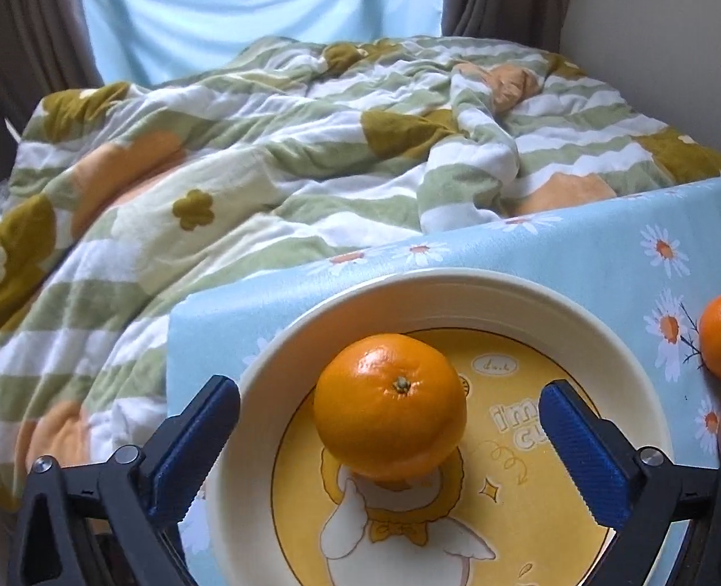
| more remote of the surface at (171, 437) and the orange near (391, 404) | The orange near (391, 404). |
| distance from the surface at (458, 122) to the orange near (391, 404) | 57.0cm. |
| the surface at (458, 122) range from camera | 54.8cm. |
| the surface at (205, 328) camera distance | 19.9cm. |
| farther from viewpoint the surface at (137, 53) vs the surface at (456, 149) | The surface at (137, 53). |
